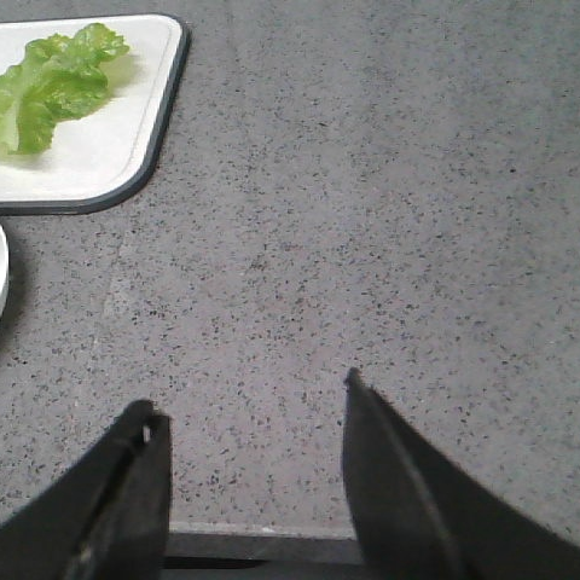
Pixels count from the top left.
Laterally, the lettuce lies away from the gripper tips by 14.1cm left.
In the eye-in-hand camera, the up/down gap between the gripper's aim and the lettuce is 4.8cm up.
Ignoring sideways offset, the lettuce is ahead of the fingertips along the gripper's axis by 36.7cm.
